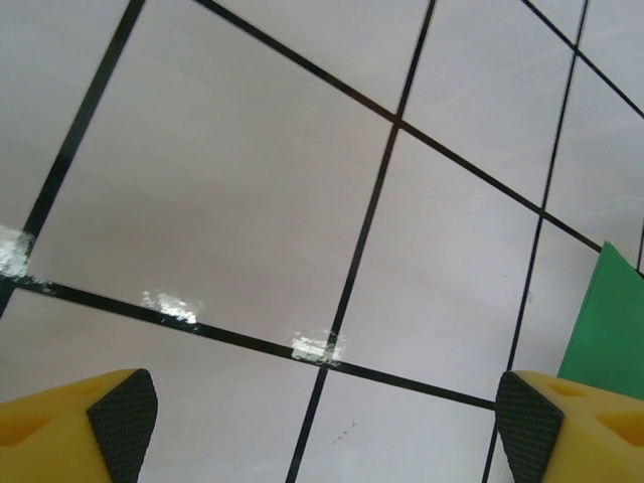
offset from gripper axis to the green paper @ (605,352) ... right by 0.16 meters; down by 0.09 meters
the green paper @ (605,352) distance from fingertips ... 0.21 meters
